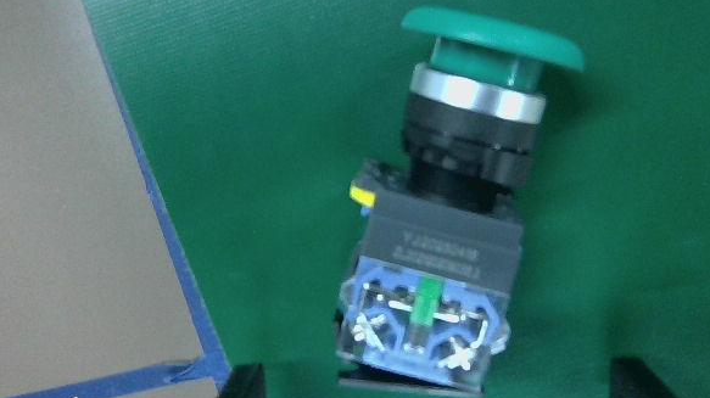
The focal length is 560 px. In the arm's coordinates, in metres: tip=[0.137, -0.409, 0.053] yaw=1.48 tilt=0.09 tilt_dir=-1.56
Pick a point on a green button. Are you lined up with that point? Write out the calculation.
Green button: pixel (457, 231)
Where the gripper would land: (435, 378)
Error right in the image: about 0.005 m
Error up in the image: about 0.052 m
Image right, in the arm's axes = (cos(yaw), sin(yaw)) = (cos(1.48), sin(1.48)) = (0.091, 0.996)
Image up, in the arm's axes = (-sin(yaw), cos(yaw)) = (-0.996, 0.091)
Move = error right * image right + error up * image up = 0.005 * (0.091, 0.996) + 0.052 * (-0.996, 0.091) = (-0.051, 0.010) m
Goal = tip + move = (0.137, -0.409) + (-0.051, 0.010) = (0.086, -0.399) m
Length of the move = sqrt((-0.051)^2 + 0.010^2) = 0.052 m
Lined up (within 0.02 m)? 0.052 >= 0.02, so no
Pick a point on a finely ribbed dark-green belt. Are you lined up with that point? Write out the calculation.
Finely ribbed dark-green belt: pixel (245, 61)
Where the gripper would land: (435, 378)
Error right in the image: about -0.046 m
Error up in the image: about 0.088 m
Image right, in the arm's axes = (cos(yaw), sin(yaw)) = (cos(1.48), sin(1.48)) = (0.091, 0.996)
Image up, in the arm's axes = (-sin(yaw), cos(yaw)) = (-0.996, 0.091)
Move = error right * image right + error up * image up = -0.046 * (0.091, 0.996) + 0.088 * (-0.996, 0.091) = (-0.092, -0.038) m
Goal = tip + move = (0.137, -0.409) + (-0.092, -0.038) = (0.045, -0.447) m
Length of the move = sqrt((-0.092)^2 + (-0.038)^2) = 0.100 m
Lined up (within 0.02 m)? 0.100 >= 0.02, so no
